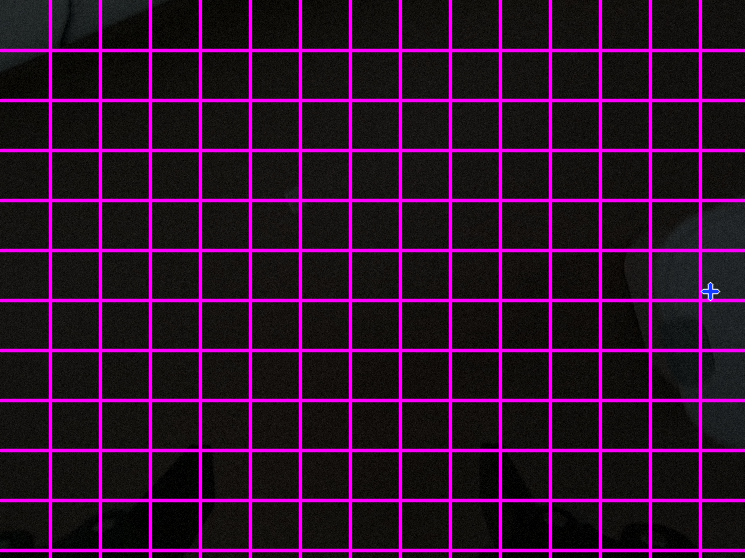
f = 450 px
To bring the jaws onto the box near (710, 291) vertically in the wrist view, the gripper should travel 3.4cm up.
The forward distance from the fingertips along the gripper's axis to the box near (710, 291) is 24.8cm.
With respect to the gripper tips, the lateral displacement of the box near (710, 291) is 31.5cm to the right.
